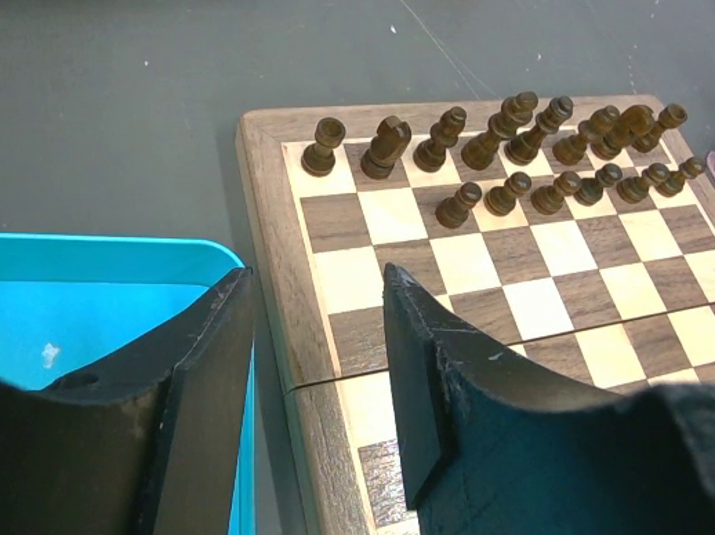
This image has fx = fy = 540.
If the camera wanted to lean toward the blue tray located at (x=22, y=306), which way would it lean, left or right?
left
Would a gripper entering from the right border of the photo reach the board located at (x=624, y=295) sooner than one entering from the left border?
yes
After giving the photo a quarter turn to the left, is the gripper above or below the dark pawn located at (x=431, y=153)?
below
